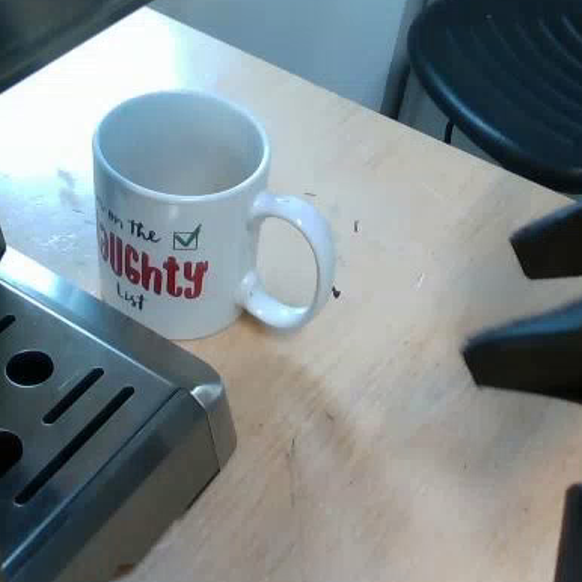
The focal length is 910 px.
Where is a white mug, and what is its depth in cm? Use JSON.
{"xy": [181, 202], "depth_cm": 38.9}
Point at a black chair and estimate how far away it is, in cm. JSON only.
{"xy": [558, 68], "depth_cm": 103.5}
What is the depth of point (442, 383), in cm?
46.1
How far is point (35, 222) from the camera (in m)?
0.506
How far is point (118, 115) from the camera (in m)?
0.423
